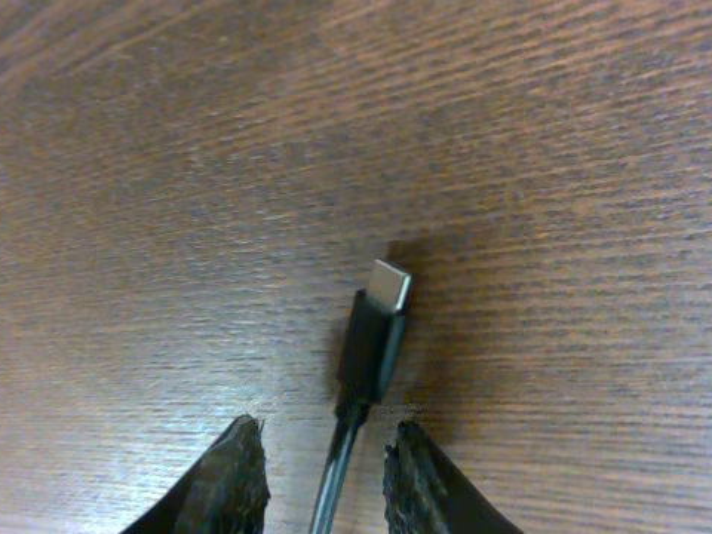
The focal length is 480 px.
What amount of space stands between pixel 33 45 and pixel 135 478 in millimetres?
121

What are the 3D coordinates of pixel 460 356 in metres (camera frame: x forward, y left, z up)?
(0.090, -0.019, -0.016)

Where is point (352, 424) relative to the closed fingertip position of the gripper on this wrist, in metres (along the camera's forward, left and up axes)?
(-0.001, -0.005, 0.004)

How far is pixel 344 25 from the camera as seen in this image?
0.080 metres

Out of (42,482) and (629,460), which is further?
(42,482)

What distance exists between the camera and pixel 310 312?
9.9 cm

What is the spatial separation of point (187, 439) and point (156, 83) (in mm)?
89

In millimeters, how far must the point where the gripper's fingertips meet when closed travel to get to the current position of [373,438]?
12

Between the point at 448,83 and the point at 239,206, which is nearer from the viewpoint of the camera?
the point at 448,83

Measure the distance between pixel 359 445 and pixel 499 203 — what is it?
5.9cm

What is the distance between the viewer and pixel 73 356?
136mm

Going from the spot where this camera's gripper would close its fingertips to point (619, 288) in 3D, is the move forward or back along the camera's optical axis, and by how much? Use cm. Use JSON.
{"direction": "back", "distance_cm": 1.8}

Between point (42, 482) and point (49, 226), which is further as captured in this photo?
point (42, 482)

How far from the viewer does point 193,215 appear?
104mm

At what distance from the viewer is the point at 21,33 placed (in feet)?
0.354

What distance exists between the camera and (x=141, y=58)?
0.320ft

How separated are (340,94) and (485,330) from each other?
49mm

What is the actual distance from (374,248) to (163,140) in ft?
0.170

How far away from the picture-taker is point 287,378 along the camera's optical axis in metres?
0.107

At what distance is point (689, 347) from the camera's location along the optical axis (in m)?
0.075

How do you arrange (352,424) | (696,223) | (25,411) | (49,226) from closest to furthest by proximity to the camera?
(696,223) → (352,424) → (49,226) → (25,411)

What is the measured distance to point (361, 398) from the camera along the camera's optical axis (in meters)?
0.090

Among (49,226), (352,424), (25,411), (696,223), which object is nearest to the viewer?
(696,223)

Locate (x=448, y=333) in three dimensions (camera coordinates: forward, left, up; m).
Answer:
(0.089, -0.017, -0.012)

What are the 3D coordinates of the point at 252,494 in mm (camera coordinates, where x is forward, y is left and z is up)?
(97, 21, -46)

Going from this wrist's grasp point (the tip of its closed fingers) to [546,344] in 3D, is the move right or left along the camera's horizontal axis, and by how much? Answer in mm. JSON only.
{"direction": "right", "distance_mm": 38}

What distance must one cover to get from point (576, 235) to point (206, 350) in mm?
83
